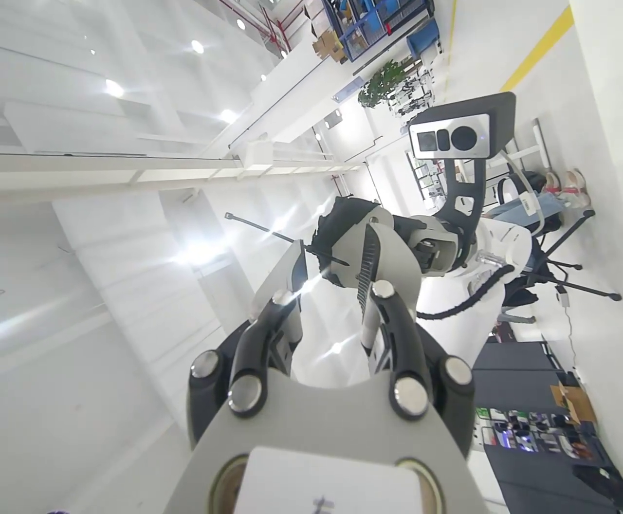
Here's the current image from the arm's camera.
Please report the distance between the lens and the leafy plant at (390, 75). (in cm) 481.3 centimetres
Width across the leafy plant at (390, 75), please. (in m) 0.553 metres
